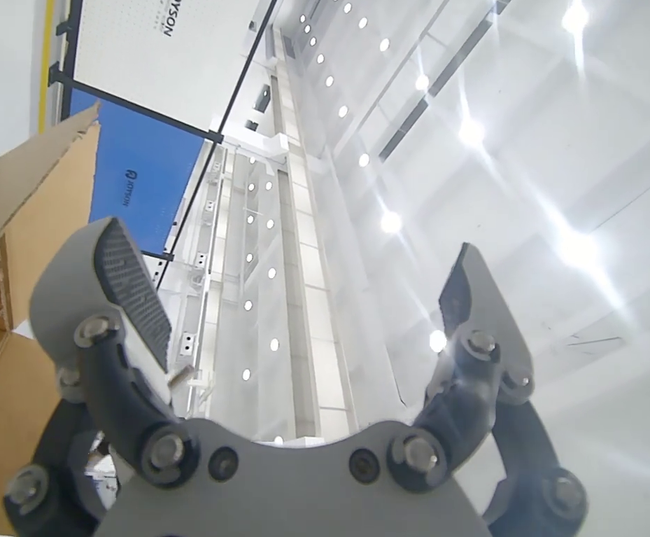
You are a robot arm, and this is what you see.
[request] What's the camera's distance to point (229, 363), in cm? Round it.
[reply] Roughly 690 cm.
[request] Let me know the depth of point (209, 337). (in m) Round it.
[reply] Roughly 6.99 m.
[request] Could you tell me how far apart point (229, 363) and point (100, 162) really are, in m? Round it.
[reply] Roughly 5.32 m.
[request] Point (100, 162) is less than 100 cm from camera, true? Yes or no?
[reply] No.
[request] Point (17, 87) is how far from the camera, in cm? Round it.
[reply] Roughly 155 cm.
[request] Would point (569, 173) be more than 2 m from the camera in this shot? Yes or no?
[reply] Yes.
